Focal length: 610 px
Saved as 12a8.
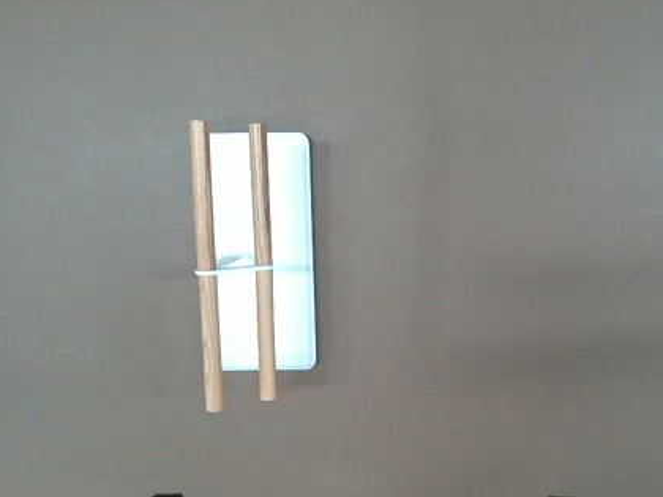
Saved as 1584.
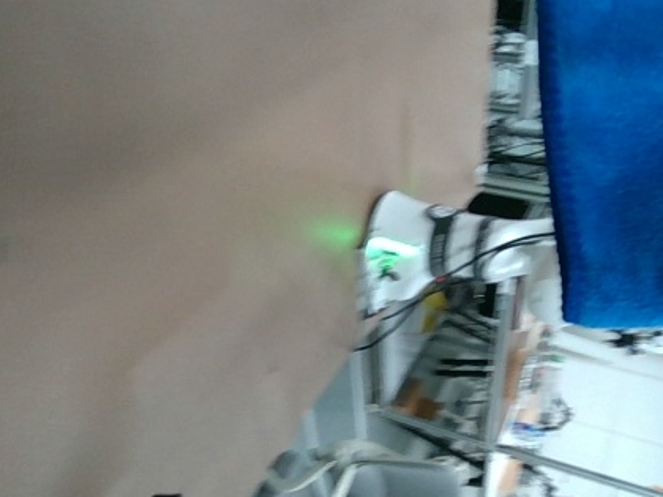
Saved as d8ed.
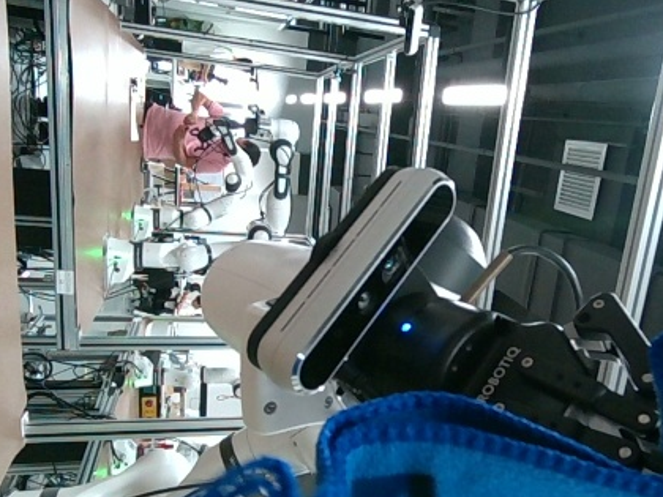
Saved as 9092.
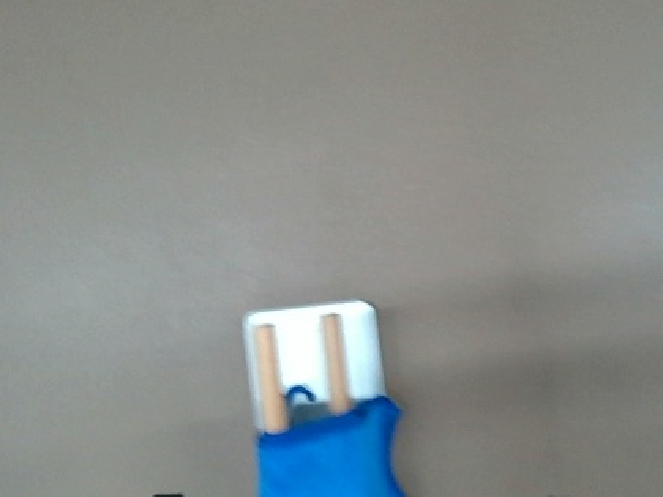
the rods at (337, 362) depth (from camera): 16 inches
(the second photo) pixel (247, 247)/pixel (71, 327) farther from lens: pixel (247, 247)
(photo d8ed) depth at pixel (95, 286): 97 inches
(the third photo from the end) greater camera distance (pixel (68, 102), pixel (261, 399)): pixel (261, 399)
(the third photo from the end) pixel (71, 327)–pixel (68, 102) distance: 7 inches
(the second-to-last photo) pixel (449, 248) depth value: 15 inches
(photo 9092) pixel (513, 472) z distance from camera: 20 inches
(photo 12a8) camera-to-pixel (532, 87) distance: 24 inches
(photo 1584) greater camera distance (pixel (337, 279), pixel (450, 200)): pixel (450, 200)
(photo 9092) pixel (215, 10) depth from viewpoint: 21 inches
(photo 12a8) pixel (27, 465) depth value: 27 inches
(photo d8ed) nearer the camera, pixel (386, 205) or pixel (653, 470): pixel (653, 470)
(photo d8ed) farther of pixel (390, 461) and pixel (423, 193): pixel (423, 193)
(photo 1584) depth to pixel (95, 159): 22 inches
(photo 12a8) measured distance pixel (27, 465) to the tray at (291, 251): 15 inches
